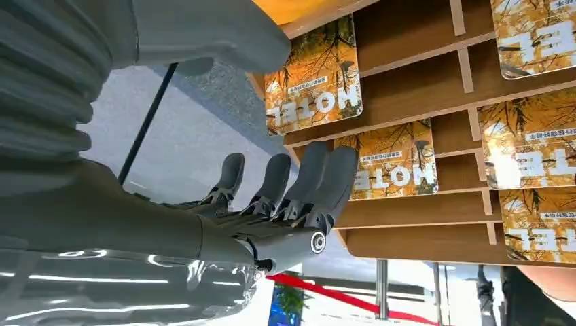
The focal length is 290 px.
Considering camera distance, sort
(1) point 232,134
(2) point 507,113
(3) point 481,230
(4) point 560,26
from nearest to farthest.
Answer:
1. (4) point 560,26
2. (2) point 507,113
3. (3) point 481,230
4. (1) point 232,134

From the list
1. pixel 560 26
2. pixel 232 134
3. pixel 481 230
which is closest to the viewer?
pixel 560 26

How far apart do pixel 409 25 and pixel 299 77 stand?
5.5 cm

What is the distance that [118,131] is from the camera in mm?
1989

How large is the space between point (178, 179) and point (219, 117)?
47.37 inches

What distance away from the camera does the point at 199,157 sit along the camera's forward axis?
7.106 feet

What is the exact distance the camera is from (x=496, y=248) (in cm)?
17.0

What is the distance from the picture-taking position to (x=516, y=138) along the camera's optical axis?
124 mm

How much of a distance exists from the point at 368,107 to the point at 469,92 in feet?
0.143

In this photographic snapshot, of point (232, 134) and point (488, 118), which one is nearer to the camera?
point (488, 118)

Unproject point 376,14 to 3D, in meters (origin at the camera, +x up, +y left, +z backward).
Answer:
(0.071, -0.042, -0.138)

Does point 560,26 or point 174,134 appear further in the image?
point 174,134

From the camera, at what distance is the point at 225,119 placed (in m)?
1.660

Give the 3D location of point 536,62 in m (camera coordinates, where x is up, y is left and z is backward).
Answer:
(0.034, -0.081, -0.095)

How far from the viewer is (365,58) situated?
132 millimetres

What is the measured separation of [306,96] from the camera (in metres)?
0.145

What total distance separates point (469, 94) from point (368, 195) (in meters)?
0.066

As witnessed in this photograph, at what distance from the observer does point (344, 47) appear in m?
0.137

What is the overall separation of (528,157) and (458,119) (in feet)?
0.111

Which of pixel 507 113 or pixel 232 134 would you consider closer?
pixel 507 113

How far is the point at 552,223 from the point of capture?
142 mm

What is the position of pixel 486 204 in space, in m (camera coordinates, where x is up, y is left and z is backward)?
(-0.020, -0.103, -0.152)

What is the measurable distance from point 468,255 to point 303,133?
0.124m
